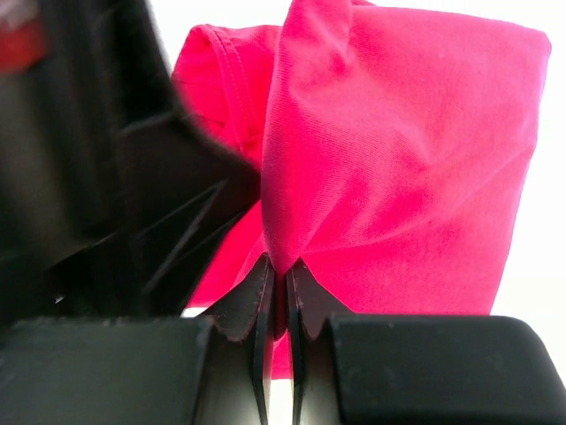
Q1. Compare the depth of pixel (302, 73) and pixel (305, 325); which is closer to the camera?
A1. Pixel (305, 325)

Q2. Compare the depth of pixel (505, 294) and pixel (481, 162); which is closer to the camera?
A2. Pixel (481, 162)

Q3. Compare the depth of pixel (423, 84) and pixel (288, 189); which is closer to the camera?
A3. Pixel (288, 189)

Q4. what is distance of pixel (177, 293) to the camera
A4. 10.7 cm

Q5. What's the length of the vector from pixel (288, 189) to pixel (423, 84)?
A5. 8.4 cm

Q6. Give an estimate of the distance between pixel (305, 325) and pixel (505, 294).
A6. 24.6 cm

